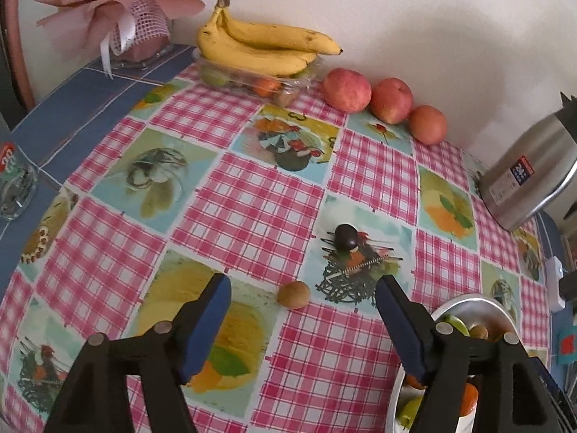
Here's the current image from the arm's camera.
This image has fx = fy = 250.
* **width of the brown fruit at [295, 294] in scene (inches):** 1
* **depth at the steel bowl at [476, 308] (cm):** 22
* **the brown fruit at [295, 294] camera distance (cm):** 20
